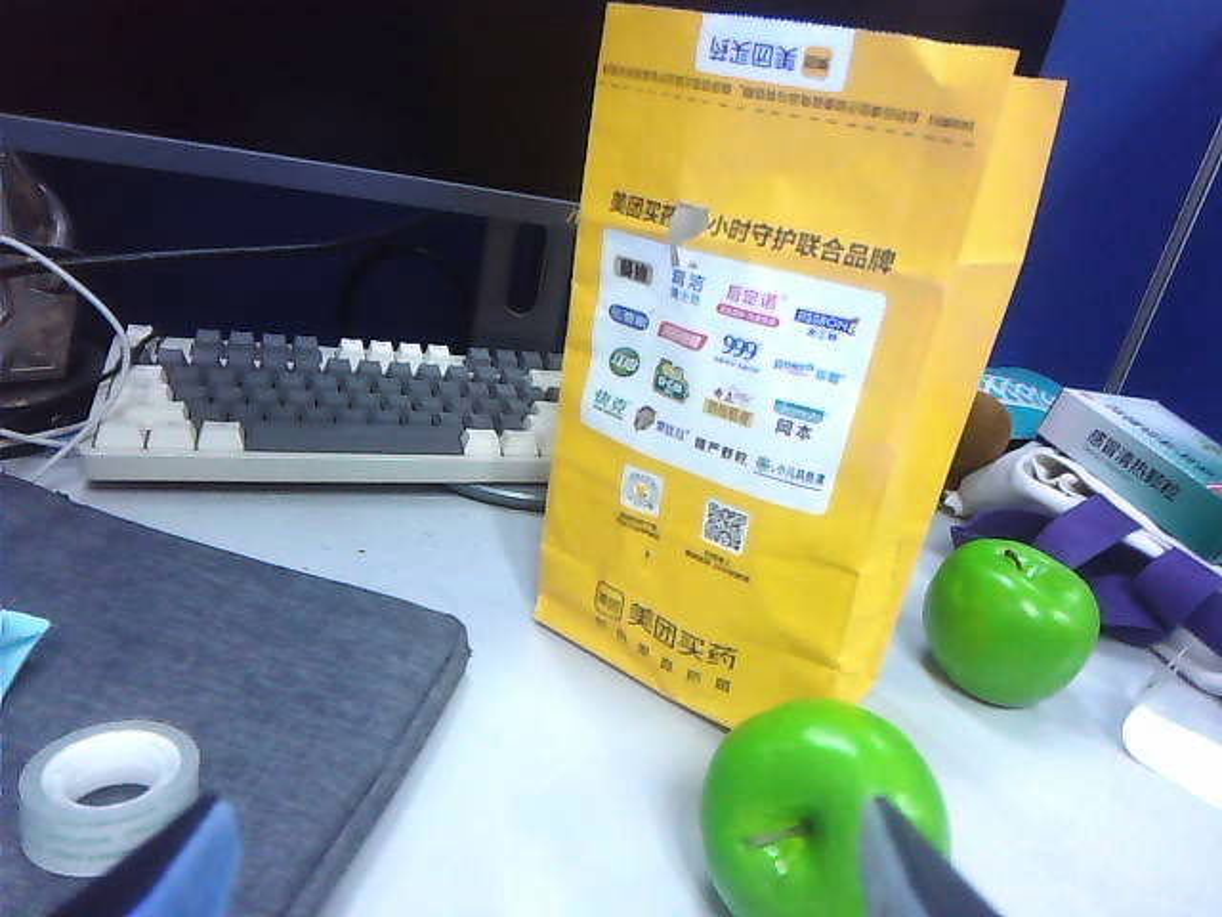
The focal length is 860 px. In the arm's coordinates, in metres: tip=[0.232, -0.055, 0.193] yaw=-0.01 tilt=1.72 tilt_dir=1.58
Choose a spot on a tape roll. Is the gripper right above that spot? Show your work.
Tape roll: pixel (105, 793)
Spot straight below the gripper: below the image
Gap right in the image ≈ -0.131 m
Gap up in the image ≈ 0.135 m
Image right, in the arm's axes = (cos(yaw), sin(yaw)) = (cos(-0.01), sin(-0.01)) = (1.000, -0.010)
Image up, in the arm's axes = (-sin(yaw), cos(yaw)) = (0.010, 1.000)
Move = gap right × image right + gap up × image up = -0.131 × (1.000, -0.010) + 0.135 × (0.010, 1.000) = (-0.130, 0.136) m
New position = tip + move = (0.232, -0.055) + (-0.130, 0.136) = (0.102, 0.081) m
Distance to move = √((-0.130)² + 0.136²) = 0.188 m
Lined up (within 0.02 m)? 0.188 ≥ 0.02, so no
